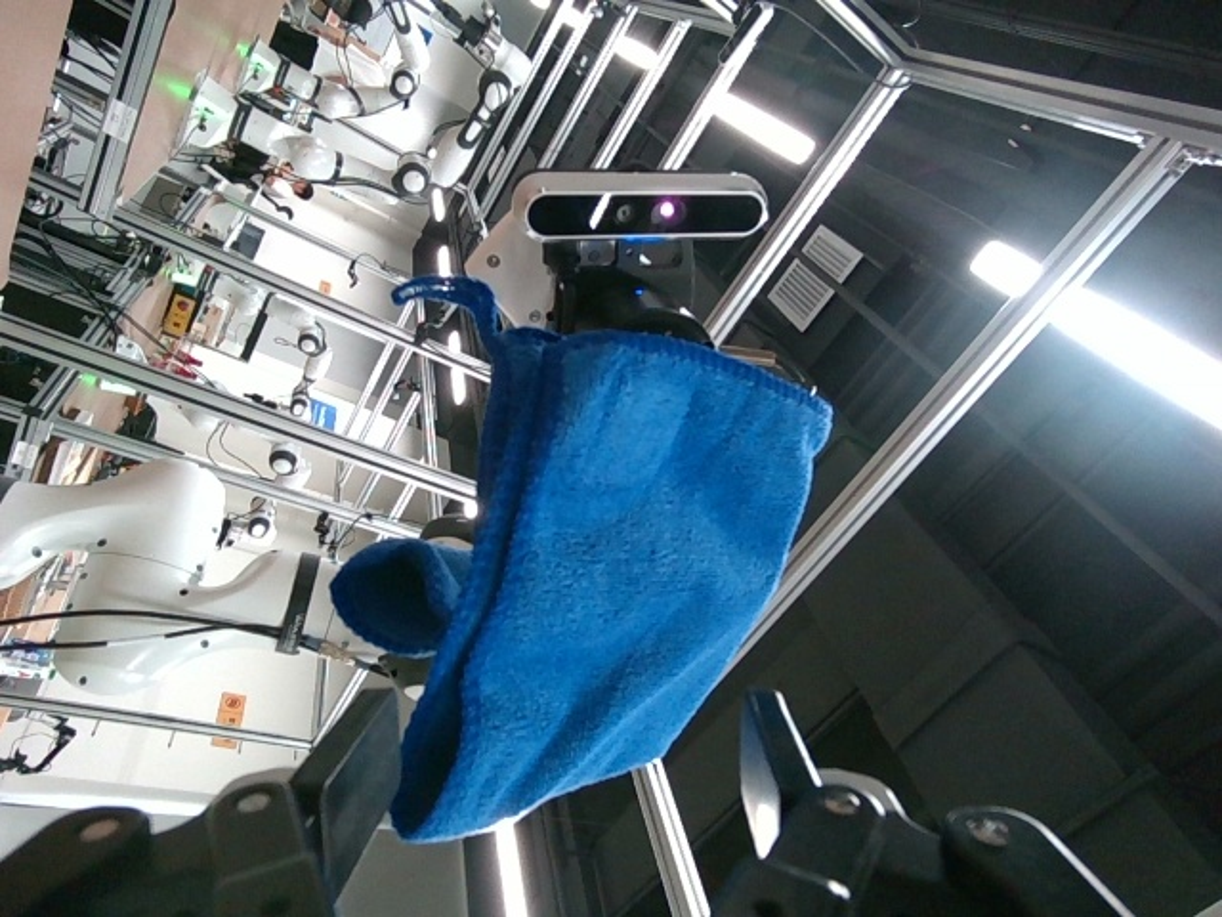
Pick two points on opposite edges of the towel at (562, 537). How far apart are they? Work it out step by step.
Real size ~ 12.2 cm
Endpoints: (480, 830), (620, 332)
Size in the image = sqrt((620 - 480)**2 + (830 - 332)**2) = 517 px
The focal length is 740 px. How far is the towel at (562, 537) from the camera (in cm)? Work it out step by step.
Distance from the camera = focal length * real size / size in the image = 740 * 12.2 / 517 = 17.5 cm
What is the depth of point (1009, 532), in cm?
264.8
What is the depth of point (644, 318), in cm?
35.9
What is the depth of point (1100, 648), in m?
2.298
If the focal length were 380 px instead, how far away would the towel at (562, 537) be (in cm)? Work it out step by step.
Distance from the camera = focal length * real size / size in the image = 380 * 12.2 / 517 = 9.0 cm
